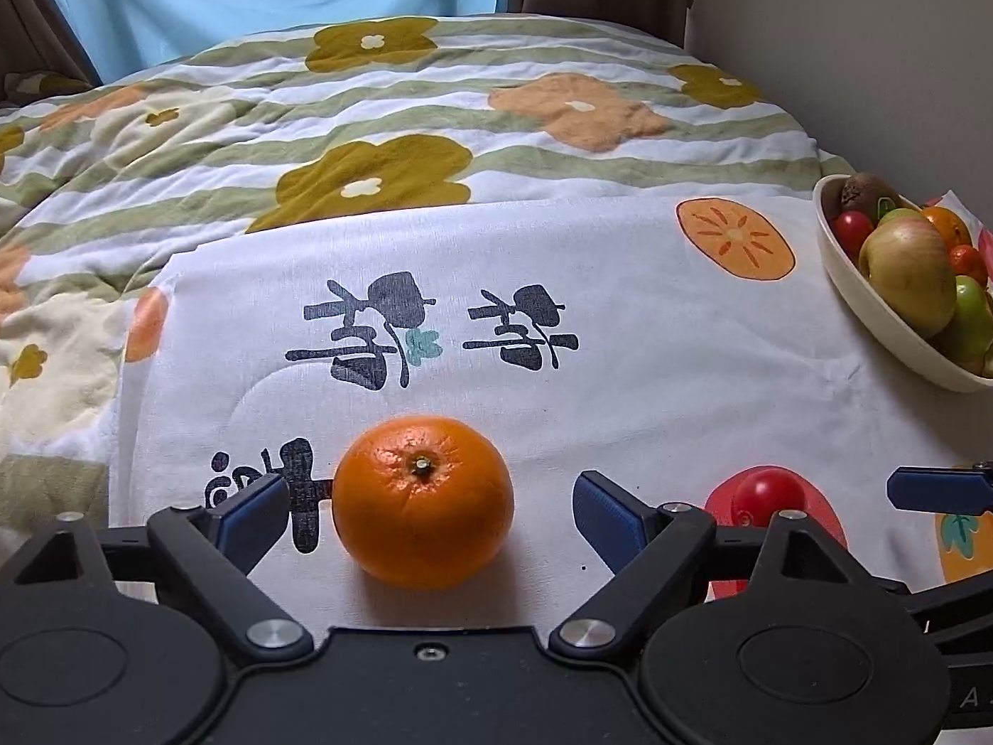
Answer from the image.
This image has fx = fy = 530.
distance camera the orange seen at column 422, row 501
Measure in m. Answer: It's 0.148 meters away.
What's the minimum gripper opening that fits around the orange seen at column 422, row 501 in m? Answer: Probably around 0.057 meters.
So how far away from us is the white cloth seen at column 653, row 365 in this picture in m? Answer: Maybe 0.229 meters.
